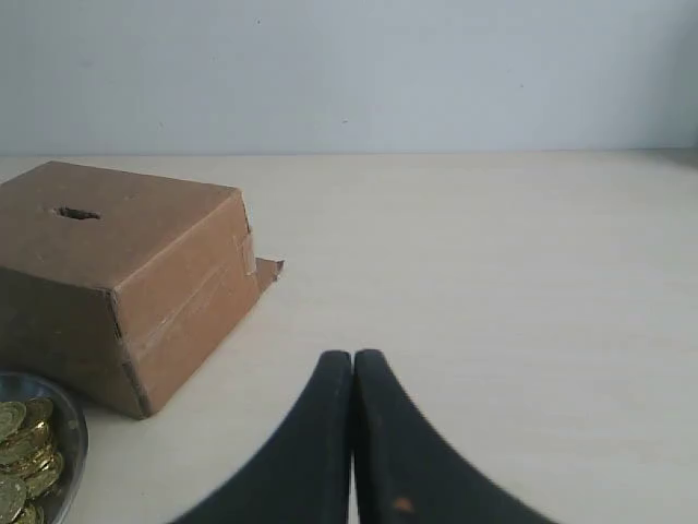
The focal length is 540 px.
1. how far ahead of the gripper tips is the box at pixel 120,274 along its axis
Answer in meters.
Approx. 0.179 m.
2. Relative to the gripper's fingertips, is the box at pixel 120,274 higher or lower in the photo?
Higher.
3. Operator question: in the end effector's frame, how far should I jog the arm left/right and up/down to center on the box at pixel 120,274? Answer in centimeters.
Left: 12.7 cm and down: 5.1 cm.
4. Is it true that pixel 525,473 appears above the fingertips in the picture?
No.
